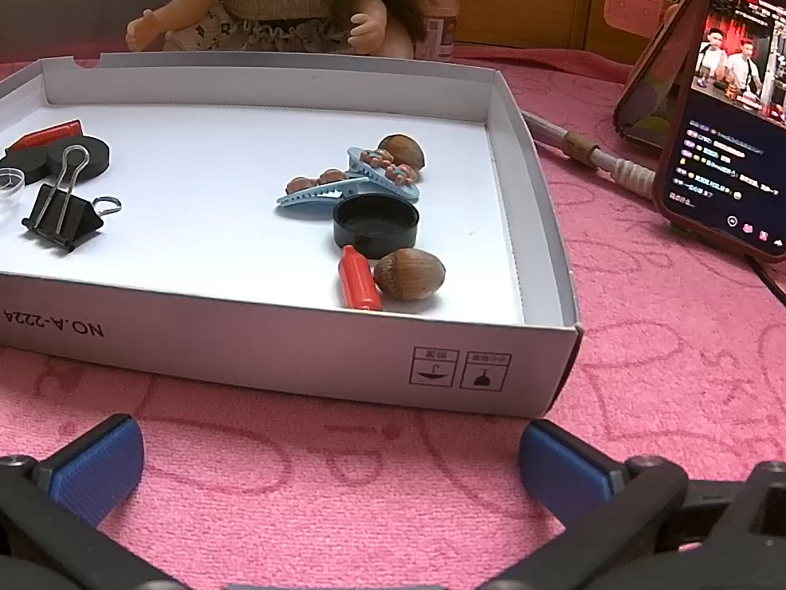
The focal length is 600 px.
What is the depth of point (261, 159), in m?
0.293
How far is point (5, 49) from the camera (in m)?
0.466
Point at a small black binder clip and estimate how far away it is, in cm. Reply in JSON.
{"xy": [61, 219], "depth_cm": 22.7}
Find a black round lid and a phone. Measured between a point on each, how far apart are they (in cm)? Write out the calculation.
Black round lid: pixel (375, 222), depth ≈ 23.3 cm
Phone: pixel (752, 112), depth ≈ 22.2 cm
Offset in the image plane ≈ 19.0 cm
Depth offset = 23.3 - 22.2 = 1.1 cm
Total distance = √(offset in the image plane² + depth offset²) = √(19.0² + 1.1²) = 19.0 cm
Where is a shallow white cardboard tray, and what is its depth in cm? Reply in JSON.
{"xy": [265, 269], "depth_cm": 22.3}
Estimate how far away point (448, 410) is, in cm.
16.7
